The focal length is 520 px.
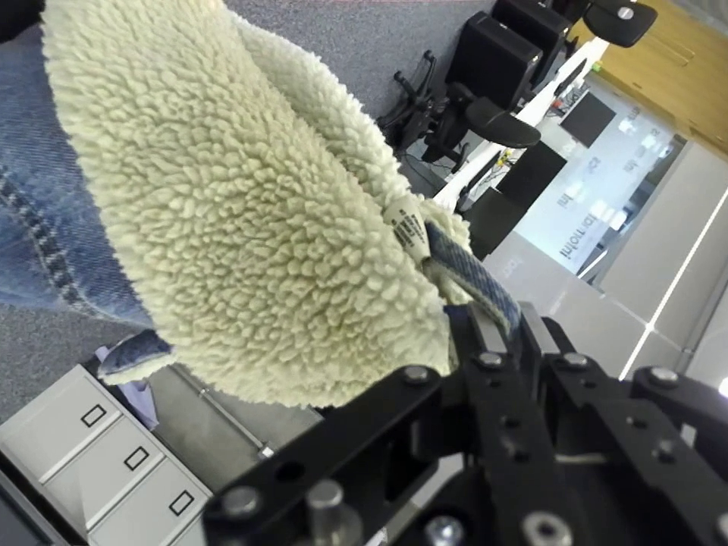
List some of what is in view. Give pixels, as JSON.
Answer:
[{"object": "jacket", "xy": [248, 212]}]

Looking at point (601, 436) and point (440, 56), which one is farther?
point (440, 56)

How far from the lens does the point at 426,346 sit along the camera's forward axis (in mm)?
161

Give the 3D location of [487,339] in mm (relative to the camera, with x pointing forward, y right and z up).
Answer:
(137, 33, -18)

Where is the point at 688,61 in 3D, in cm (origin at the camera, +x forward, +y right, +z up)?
(522.8, 341.5, 223.0)

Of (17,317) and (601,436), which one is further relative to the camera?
(17,317)

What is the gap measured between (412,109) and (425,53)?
0.377 m

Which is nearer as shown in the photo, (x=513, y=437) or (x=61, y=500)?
(x=513, y=437)

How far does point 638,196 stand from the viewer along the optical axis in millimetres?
4519

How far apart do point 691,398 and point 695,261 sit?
492.3 cm

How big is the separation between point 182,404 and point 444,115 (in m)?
2.434

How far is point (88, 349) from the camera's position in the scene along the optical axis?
2.706m

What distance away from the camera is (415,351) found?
16.1 centimetres

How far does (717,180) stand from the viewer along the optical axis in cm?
459.5

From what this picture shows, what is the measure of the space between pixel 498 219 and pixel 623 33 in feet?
5.711

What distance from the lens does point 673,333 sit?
154.12 inches

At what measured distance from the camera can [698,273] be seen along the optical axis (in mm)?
4151

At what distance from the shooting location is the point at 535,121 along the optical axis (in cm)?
431.0
